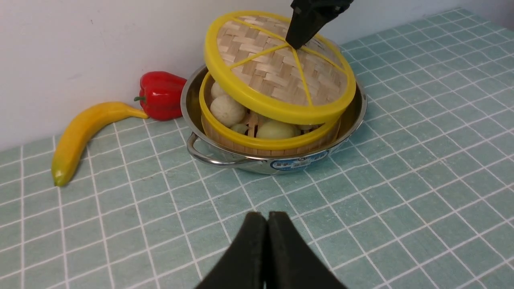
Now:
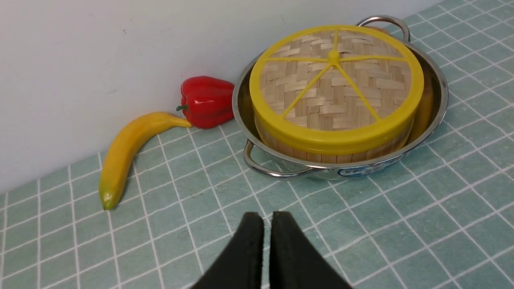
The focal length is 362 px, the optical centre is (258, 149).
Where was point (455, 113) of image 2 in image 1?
[381, 123]
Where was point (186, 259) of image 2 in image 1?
[131, 233]
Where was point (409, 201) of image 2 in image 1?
[336, 191]
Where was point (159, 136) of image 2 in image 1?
[114, 124]
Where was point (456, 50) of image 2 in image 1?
[388, 72]
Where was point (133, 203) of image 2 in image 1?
[84, 182]
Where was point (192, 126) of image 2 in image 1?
[148, 117]
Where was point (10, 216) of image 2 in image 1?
out of view
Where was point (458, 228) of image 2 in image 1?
[374, 213]
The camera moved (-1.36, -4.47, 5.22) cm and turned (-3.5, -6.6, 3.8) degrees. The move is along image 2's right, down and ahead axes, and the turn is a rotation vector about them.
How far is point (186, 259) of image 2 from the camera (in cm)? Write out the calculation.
Match in image 1: (131, 233)
Lens distortion: small
With the camera's turn undone = (131, 233) rotated by (3.5, 6.6, -3.8) degrees = (182, 214)
Parallax in y = 214 - 259 = -45 px
Pixels from centre = 214 - 149 = 65 px
Depth = (focal length * move down - pixels from centre * move ahead) / parallax = (362 * (-4.47) - 65 * 5.22) / (-45) = (-1618.14 - 339.3) / (-45) = -1957.44 / (-45) = 43.5 cm
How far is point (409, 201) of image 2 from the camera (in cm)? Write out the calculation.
Match in image 1: (336, 191)
Lens distortion: small
With the camera's turn undone = (336, 191) rotated by (3.5, 6.6, -3.8) degrees = (382, 163)
Parallax in y = 163 - 201 = -38 px
Pixels from centre = 163 - 149 = 14 px
Depth = (focal length * move down - pixels from centre * move ahead) / parallax = (362 * (-4.47) - 14 * 5.22) / (-38) = (-1618.14 - 73.08) / (-38) = -1691.22 / (-38) = 44.5 cm
